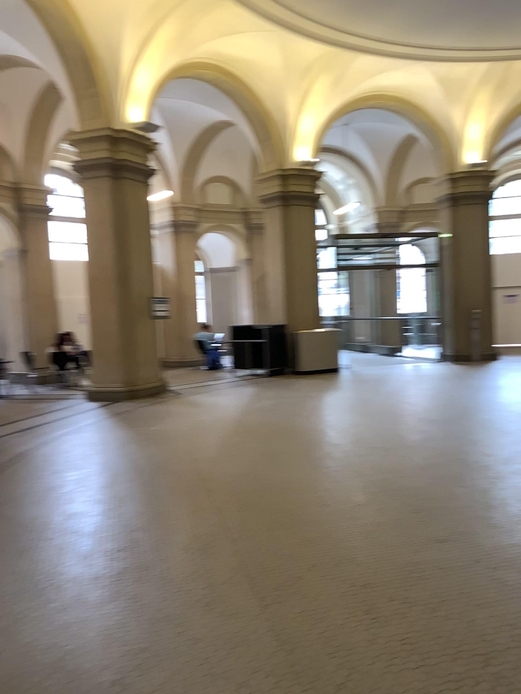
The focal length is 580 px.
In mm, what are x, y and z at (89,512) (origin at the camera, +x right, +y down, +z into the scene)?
(-1252, 1220, 4203)

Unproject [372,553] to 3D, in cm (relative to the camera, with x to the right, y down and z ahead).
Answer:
(63, 119, 331)

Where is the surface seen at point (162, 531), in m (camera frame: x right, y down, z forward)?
(-0.65, 1.23, 3.79)

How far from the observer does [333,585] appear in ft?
9.65

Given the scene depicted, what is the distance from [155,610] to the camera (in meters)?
2.79

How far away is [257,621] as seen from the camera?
8.68 ft

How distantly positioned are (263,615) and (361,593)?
0.51 meters

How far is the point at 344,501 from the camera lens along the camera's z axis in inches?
166

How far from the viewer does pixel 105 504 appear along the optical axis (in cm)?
436

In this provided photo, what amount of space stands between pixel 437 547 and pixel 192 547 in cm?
145

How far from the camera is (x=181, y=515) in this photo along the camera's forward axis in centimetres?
408

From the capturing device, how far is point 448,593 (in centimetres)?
283

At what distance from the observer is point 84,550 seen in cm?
355

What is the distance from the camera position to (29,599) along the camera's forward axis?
2.95 meters
